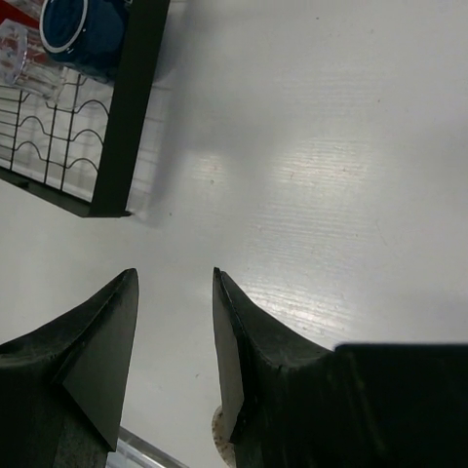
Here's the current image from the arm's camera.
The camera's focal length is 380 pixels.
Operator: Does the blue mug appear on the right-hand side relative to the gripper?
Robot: No
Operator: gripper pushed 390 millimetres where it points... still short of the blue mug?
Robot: No
